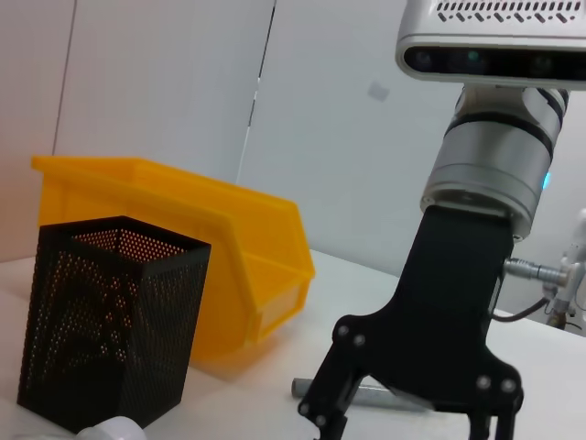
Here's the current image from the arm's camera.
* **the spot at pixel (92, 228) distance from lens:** 34.8 centimetres
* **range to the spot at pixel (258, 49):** 86.5 centimetres
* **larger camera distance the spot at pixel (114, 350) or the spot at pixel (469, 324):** the spot at pixel (114, 350)
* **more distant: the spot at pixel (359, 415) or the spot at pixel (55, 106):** the spot at pixel (55, 106)
